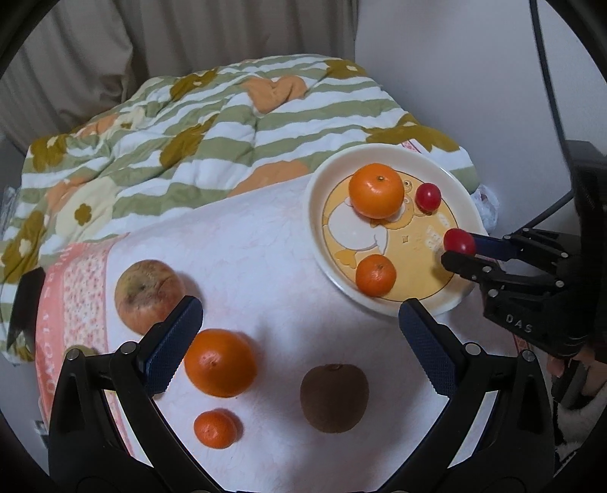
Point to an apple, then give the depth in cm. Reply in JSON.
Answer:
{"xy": [149, 289], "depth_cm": 15.4}

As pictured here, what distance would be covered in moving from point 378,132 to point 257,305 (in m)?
0.52

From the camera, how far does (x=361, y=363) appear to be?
0.587ft

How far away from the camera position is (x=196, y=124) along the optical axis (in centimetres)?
62.2

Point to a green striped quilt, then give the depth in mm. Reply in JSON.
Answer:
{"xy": [213, 125], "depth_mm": 563}

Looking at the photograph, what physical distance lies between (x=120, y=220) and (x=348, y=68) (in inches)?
38.99

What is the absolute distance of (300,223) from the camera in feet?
0.81

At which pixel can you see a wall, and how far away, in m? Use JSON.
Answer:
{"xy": [455, 76], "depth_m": 0.510}

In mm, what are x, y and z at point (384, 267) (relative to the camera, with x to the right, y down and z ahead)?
(69, 29, 184)

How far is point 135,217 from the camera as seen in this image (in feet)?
1.52

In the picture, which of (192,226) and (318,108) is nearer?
(192,226)

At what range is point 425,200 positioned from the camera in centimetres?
23.3

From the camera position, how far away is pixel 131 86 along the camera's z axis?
77.1 cm

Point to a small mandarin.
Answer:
(214, 427)

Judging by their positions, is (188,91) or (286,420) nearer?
(286,420)

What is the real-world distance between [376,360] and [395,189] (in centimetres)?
16.0

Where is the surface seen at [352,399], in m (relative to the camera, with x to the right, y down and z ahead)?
(0.036, 0.121, 0.134)

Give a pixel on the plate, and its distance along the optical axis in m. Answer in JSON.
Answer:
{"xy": [317, 216], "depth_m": 0.231}

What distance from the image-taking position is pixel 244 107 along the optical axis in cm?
59.3

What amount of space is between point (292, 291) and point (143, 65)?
131.1 centimetres

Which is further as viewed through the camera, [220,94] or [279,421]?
[220,94]

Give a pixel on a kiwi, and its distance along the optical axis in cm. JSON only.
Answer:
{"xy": [334, 397], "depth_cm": 13.5}

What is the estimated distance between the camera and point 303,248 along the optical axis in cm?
23.3
